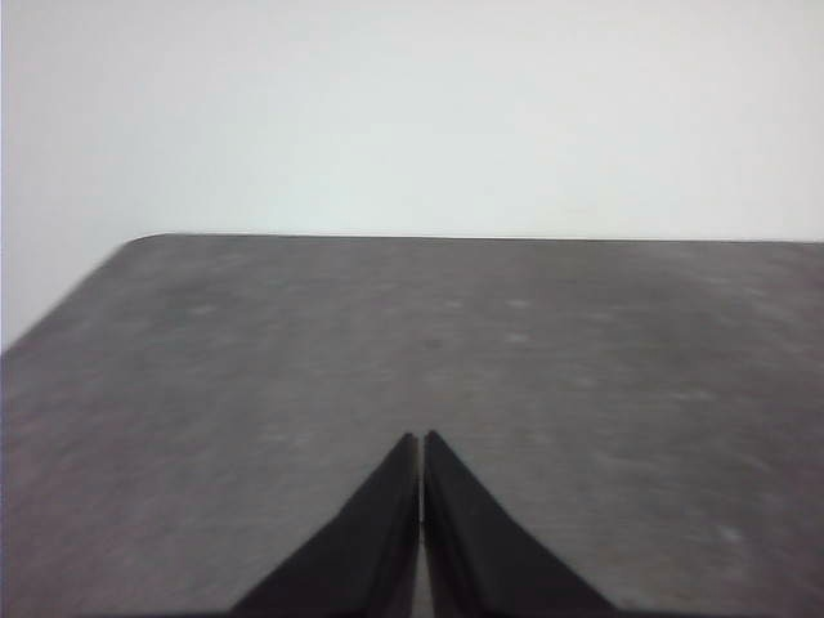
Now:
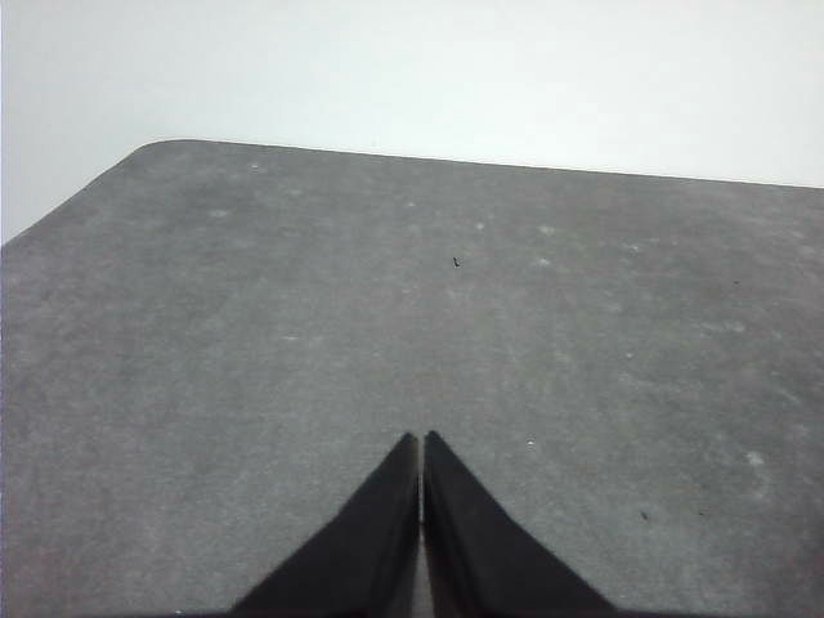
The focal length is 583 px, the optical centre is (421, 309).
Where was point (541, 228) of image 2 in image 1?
[512, 302]
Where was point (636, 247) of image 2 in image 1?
[604, 316]
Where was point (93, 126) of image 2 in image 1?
[75, 228]
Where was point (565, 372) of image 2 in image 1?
[544, 454]
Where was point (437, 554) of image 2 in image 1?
on the gripper
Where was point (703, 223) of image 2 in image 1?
[665, 286]
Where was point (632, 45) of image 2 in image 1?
[584, 124]
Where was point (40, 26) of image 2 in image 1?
[21, 138]
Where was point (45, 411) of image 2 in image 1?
[41, 536]
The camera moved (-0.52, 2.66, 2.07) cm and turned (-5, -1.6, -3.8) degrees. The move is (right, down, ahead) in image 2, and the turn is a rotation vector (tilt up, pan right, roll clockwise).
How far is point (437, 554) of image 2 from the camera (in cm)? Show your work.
Same point in image 1: it moves with the camera, so can't triangulate
Depth by eye ≈ 10.2 cm
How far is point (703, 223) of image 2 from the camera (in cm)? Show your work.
Same point in image 1: (665, 286)
Lens distortion: small
With the camera's turn undone = (665, 286) rotated by (5, 1.6, 3.8) degrees = (689, 251)
Shift in y = 251 - 223 = 28 px
Pixels from centre = 251 - 309 = -58 px
Depth = (focal length × move down - pixels from centre × move ahead) / shift = (583 × 2.66 - (-58) × 2.07) / 28 = (1550.78 - (-120.06)) / 28 = 1670.84 / 28 = 59.7 cm
